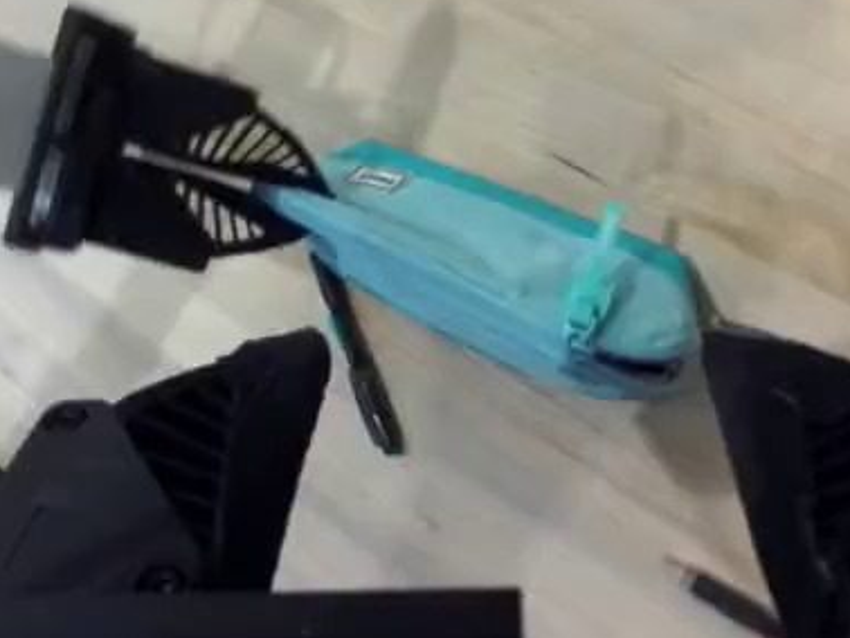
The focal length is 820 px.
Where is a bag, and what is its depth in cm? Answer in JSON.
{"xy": [527, 279], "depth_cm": 35.0}
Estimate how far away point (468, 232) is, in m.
0.372
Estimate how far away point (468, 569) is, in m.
0.449
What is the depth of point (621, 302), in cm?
34.3
